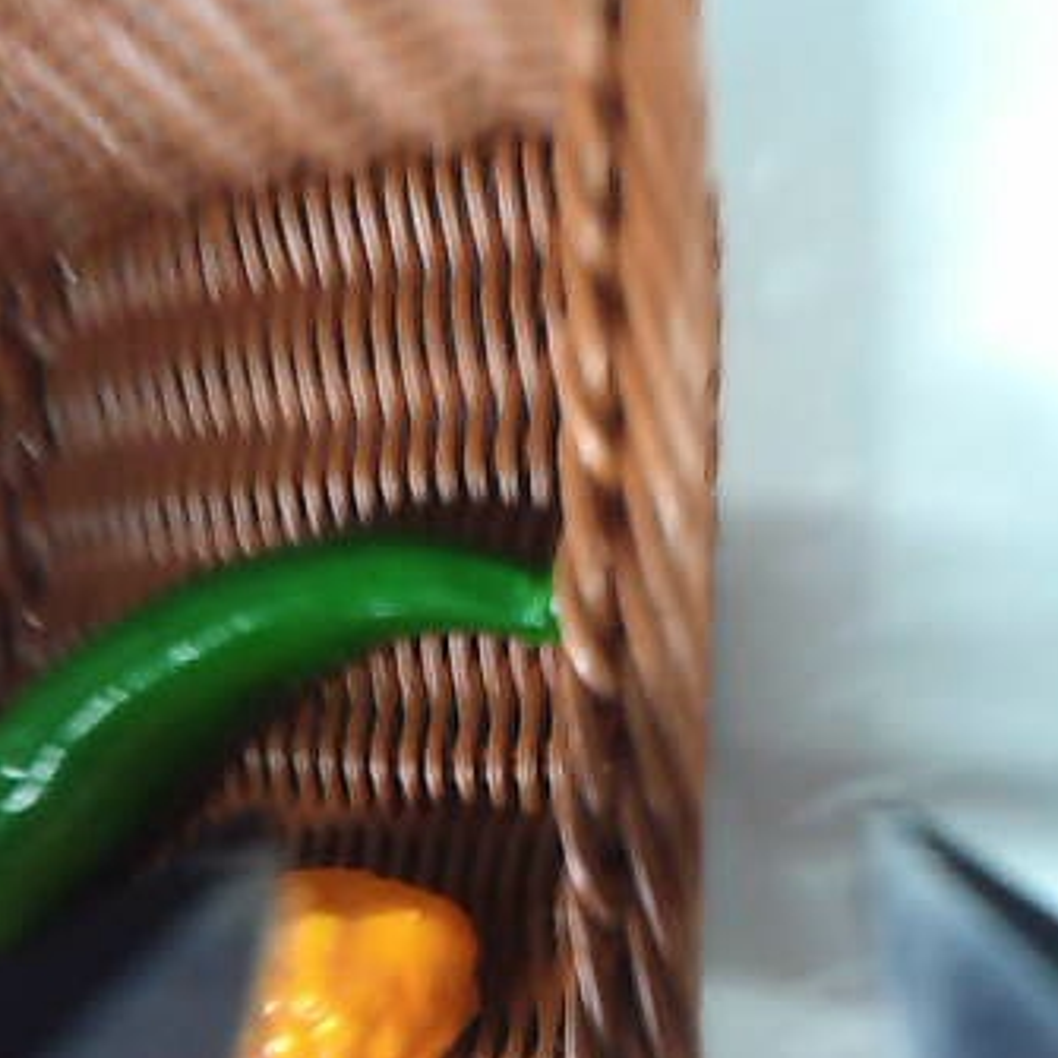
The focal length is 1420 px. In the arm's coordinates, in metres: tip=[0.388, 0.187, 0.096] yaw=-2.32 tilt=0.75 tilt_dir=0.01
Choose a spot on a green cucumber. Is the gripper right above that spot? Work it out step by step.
Green cucumber: pixel (108, 759)
Spot straight below the gripper: (576, 842)
Gap right in the picture ≈ -0.106 m
Gap up in the picture ≈ 0.008 m
Picture right, in the arm's axes = (cos(yaw), sin(yaw)) = (cos(-2.32), sin(-2.32)) = (-0.681, -0.732)
Picture up, in the arm's axes = (-sin(yaw), cos(yaw)) = (0.732, -0.681)
Move = gap right × picture right + gap up × picture up = -0.106 × (-0.681, -0.732) + 0.008 × (0.732, -0.681) = (0.078, 0.072) m
Target = tip + move = (0.388, 0.187) + (0.078, 0.072) = (0.466, 0.259) m
Distance to move = √(0.078² + 0.072²) = 0.106 m
Lined up (within 0.02 m)? 0.106 ≥ 0.02, so no
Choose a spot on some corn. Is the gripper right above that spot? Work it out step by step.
Corn: pixel (317, 1046)
Spot straight below the gripper: (576, 842)
Gap right in the picture ≈ 0.012 m (as if seen from straight overhead; perspective puts the point's pixel left of the landing spot)
Gap up in the picture ≈ -0.010 m
Picture right, in the arm's axes = (cos(yaw), sin(yaw)) = (cos(-2.32), sin(-2.32)) = (-0.681, -0.732)
Picture up, in the arm's axes = (-sin(yaw), cos(yaw)) = (0.732, -0.681)
Move = gap right × picture right + gap up × picture up = 0.012 × (-0.681, -0.732) + (-0.010) × (0.732, -0.681) = (-0.015, -0.002) m
Target = tip + move = (0.388, 0.187) + (-0.015, -0.002) = (0.373, 0.185) m
Distance to move = √((-0.015)² + (-0.002)²) = 0.015 m
Lined up (within 0.02 m)? 0.015 < 0.02, so yes
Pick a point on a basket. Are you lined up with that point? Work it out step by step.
Basket: pixel (175, 292)
Spot straight below the gripper: (576, 842)
Gap right in the picture ≈ -0.121 m
Gap up in the picture ≈ 0.092 m
Picture right, in the arm's axes = (cos(yaw), sin(yaw)) = (cos(-2.32), sin(-2.32)) = (-0.681, -0.732)
Picture up, in the arm's axes = (-sin(yaw), cos(yaw)) = (0.732, -0.681)
Move = gap right × picture right + gap up × picture up = -0.121 × (-0.681, -0.732) + 0.092 × (0.732, -0.681) = (0.150, 0.026) m
Target = tip + move = (0.388, 0.187) + (0.150, 0.026) = (0.538, 0.213) m
Distance to move = √(0.150² + 0.026²) = 0.152 m
Lined up (within 0.02 m)? 0.152 ≥ 0.02, so no
